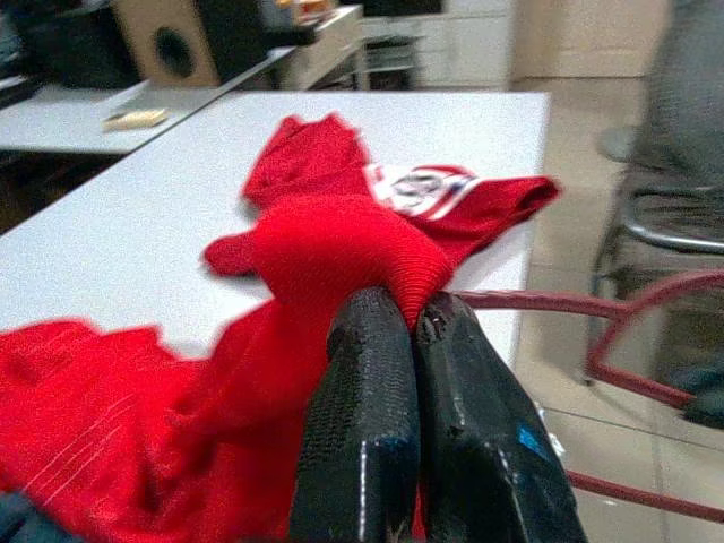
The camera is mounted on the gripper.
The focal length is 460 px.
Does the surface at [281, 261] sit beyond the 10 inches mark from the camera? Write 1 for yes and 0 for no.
0
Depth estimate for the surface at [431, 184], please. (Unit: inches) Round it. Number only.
20
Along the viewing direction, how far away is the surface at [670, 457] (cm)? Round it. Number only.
100
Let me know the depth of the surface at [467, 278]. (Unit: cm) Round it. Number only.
46
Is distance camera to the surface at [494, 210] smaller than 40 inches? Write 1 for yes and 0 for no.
1
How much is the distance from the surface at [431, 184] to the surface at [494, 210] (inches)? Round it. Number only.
3
